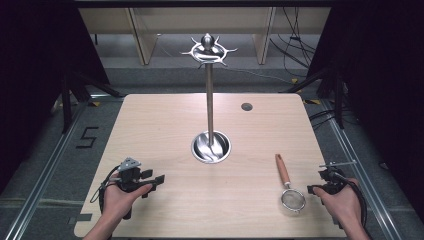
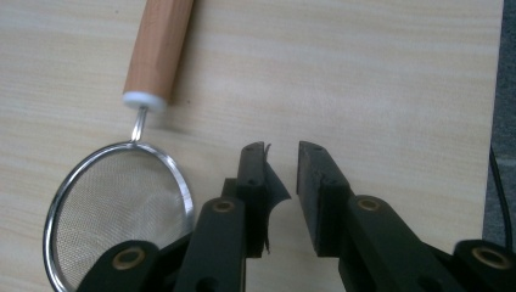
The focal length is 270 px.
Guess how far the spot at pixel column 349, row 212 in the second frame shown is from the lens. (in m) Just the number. 0.070
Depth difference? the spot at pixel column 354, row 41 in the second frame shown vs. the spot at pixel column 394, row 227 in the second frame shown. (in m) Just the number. 0.072
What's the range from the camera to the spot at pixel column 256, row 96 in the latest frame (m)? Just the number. 0.140
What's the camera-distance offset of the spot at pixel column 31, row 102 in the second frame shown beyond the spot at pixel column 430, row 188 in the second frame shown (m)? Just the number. 0.033
